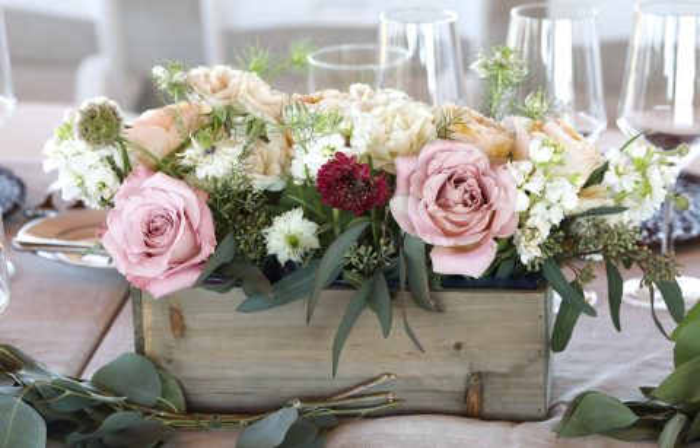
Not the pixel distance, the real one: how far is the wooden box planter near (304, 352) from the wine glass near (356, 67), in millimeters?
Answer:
410
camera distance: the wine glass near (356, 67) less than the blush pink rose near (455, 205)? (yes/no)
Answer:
No
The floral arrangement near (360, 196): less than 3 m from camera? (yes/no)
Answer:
Yes
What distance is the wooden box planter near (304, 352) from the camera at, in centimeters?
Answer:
132.4
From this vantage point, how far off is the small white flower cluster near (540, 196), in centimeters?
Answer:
124.3
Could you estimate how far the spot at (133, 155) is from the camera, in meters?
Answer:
1.307
